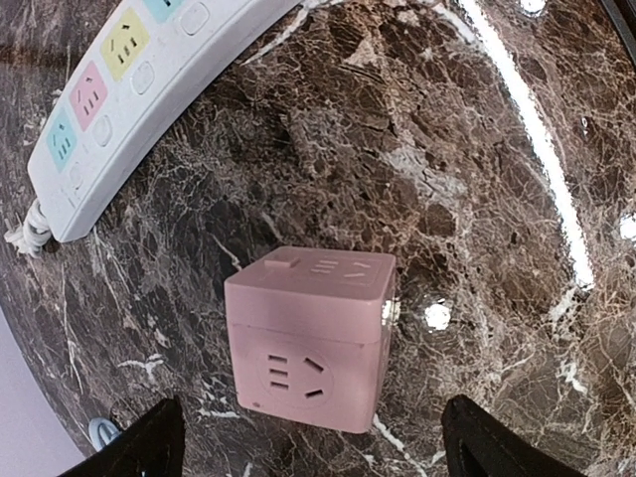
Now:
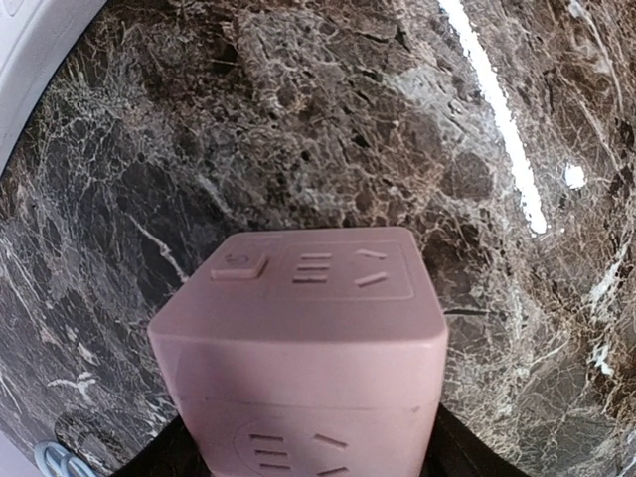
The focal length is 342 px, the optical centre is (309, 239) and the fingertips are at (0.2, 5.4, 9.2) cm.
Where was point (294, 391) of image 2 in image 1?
[297, 323]
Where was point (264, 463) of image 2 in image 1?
[273, 381]
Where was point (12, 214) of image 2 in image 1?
[118, 226]
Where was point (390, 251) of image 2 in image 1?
[373, 265]
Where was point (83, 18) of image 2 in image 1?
[189, 99]
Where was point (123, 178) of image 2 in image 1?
[211, 210]
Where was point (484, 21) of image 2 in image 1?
[448, 112]
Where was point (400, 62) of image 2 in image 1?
[391, 144]
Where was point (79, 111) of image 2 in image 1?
[181, 161]
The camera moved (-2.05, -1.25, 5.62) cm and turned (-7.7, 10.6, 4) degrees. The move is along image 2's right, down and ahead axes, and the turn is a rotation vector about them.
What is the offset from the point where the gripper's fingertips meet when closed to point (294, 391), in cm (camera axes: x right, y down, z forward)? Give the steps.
In image 1: (297, 323)
Lens distortion: small
Without the rotation = (297, 323) rotated by (7.7, -10.6, -4) degrees = (238, 280)
Disparity in y = 280 - 391 = -111 px
Pixels from centre = 280 - 239 = 41 px
Depth = (focal length * move down - pixels from centre * move ahead) / disparity = (342 * (-1.25) - 41 * 5.62) / (-111) = (-427.5 - 230.42) / (-111) = -657.92 / (-111) = 5.9 cm
Right of the camera ≈ -0.3 cm
Down from the camera ≈ 2.8 cm
From the fingertips = (right, down, depth) - fingertips = (-0.3, 2.8, 5.9) - (0.2, 5.4, 9.2) = (-0.5, -2.6, -3.3) cm
Between the fingers? no
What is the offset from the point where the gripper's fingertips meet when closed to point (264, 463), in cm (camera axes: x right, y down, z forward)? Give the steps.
In image 1: (273, 381)
Lens distortion: too large to triangulate
Depth by eye ≈ 7.2 cm
Right of the camera ≈ -1.1 cm
Down from the camera ≈ 5.6 cm
From the fingertips = (right, down, depth) - fingertips = (-1.1, 5.6, 7.2) - (0.2, 5.4, 9.2) = (-1.3, 0.2, -2.0) cm
Between the fingers? yes
